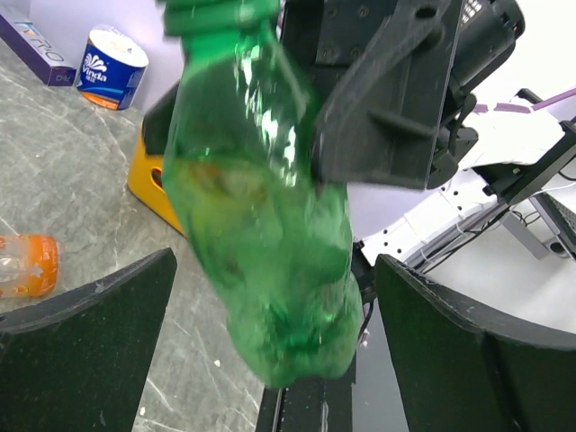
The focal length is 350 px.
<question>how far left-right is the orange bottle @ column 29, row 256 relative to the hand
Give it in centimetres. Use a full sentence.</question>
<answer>Laterally, the orange bottle @ column 29, row 256 lies away from the gripper tips by 25.2 cm left.</answer>
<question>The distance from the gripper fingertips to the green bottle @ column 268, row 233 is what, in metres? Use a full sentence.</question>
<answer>Distance from the claw tips to the green bottle @ column 268, row 233 is estimated at 0.050 m.</answer>
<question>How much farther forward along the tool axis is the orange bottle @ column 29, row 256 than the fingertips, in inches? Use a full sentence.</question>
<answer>Projected onto the approach axis, the distance from the fingertips to the orange bottle @ column 29, row 256 comes to 4.2 in.</answer>
